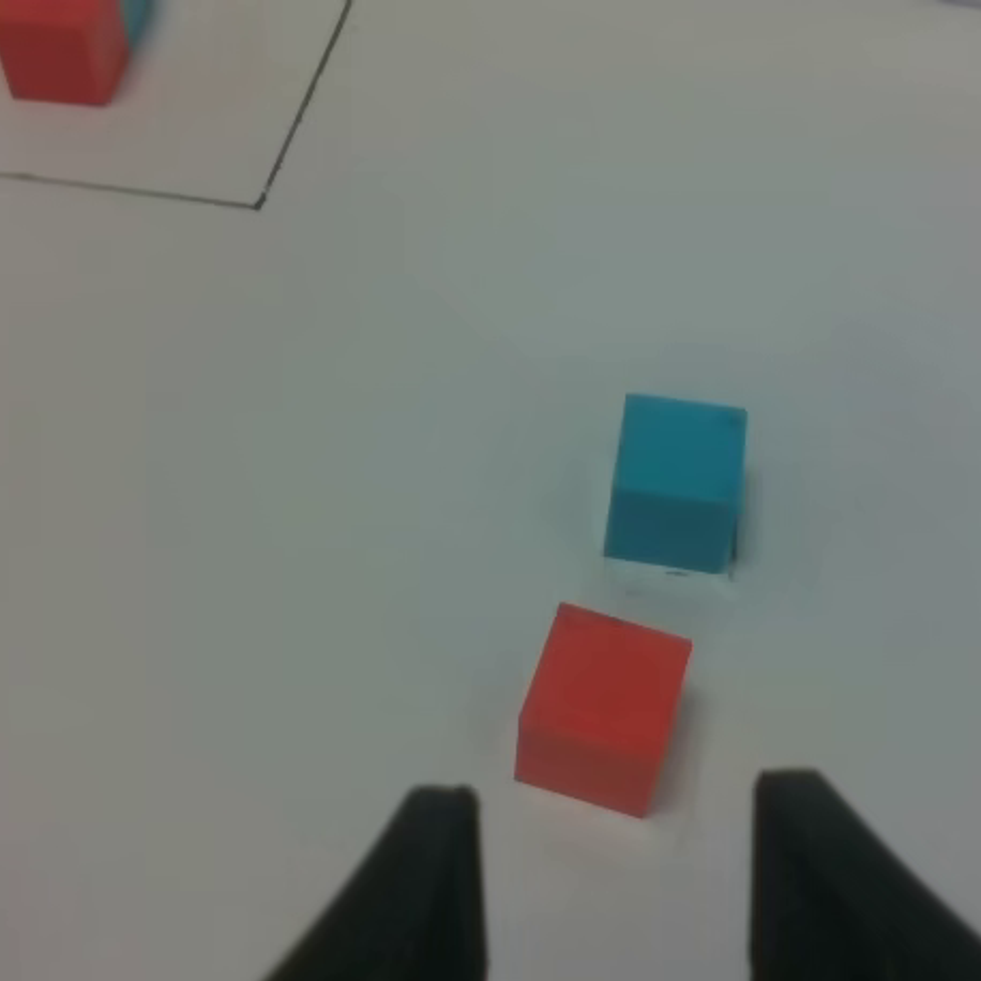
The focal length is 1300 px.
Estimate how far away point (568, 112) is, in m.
0.588
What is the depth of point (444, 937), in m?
0.094
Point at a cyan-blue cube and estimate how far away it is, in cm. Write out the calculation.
Position in the image: (673, 480)
Edge pixels: (668, 568), (691, 401)
Apparent size = sqrt((691 - 668)^2 + (568 - 401)^2) = 169 px
Real size ≈ 5.6 cm
Distance = focal length * real size / apparent size = 1300 * 5.6 / 169 = 43.1 cm
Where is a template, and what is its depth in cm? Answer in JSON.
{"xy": [172, 140], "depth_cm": 55.2}
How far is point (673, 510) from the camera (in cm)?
41.3
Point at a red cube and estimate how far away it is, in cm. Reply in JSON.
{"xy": [602, 707], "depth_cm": 36.3}
